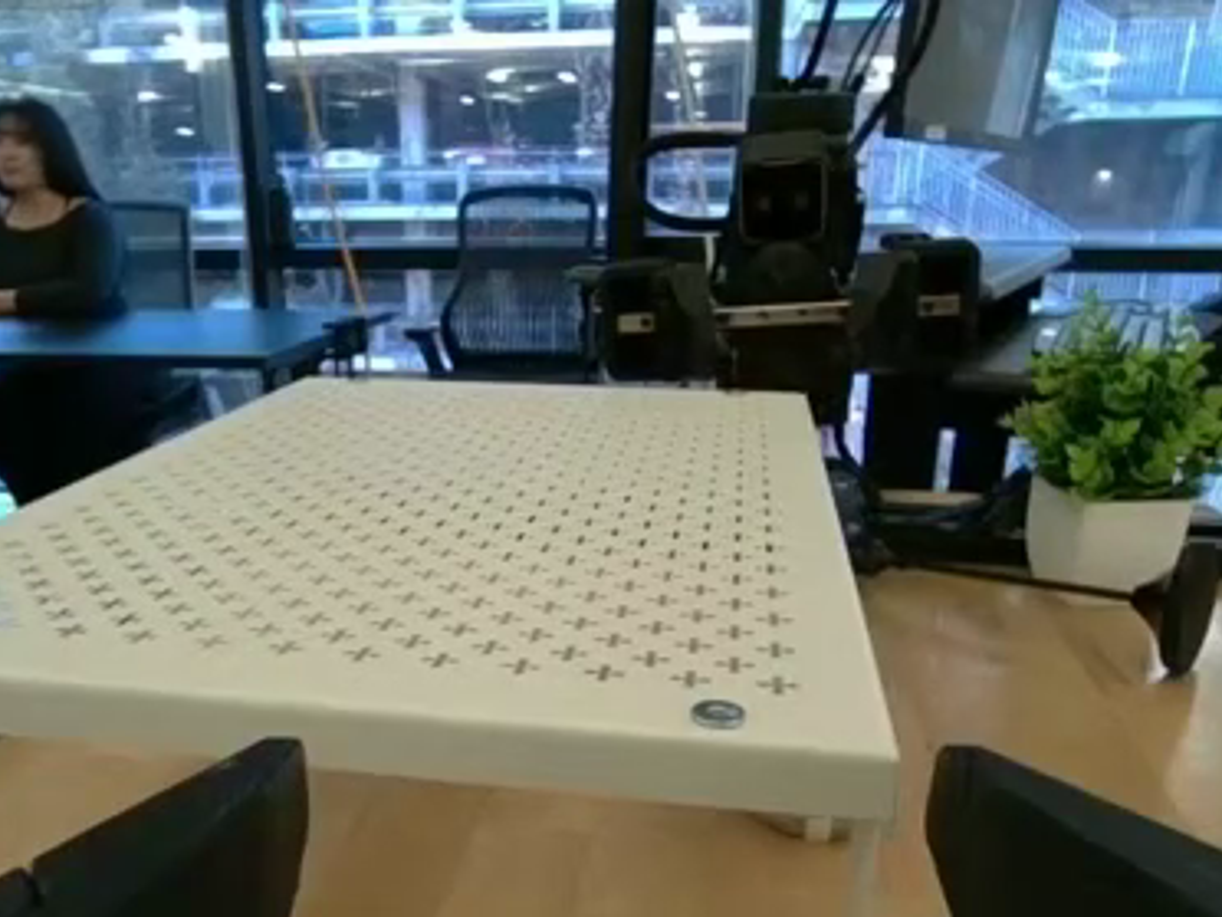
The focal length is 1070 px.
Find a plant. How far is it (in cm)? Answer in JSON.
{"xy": [1131, 428], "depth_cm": 59.7}
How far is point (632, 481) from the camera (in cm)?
34.5
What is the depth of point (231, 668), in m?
0.218
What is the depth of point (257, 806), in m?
0.091
